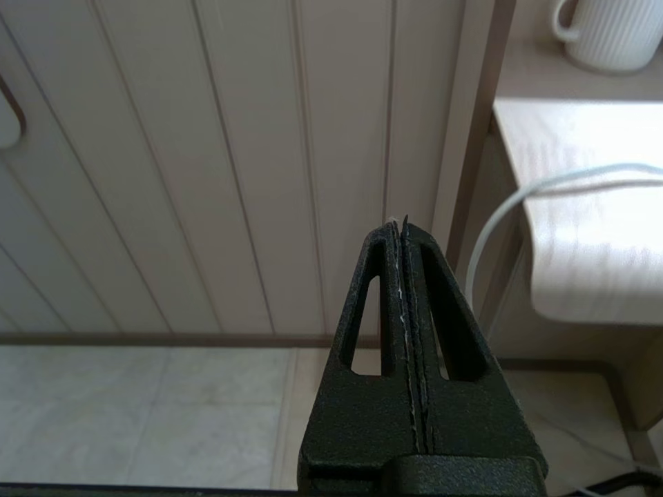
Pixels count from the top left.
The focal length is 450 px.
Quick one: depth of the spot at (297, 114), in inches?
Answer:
24 inches
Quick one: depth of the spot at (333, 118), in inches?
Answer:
25 inches
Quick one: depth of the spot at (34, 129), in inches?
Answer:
26 inches
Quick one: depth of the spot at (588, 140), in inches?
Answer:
14 inches
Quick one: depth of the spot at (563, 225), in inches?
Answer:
12 inches
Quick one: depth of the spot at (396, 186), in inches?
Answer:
28 inches
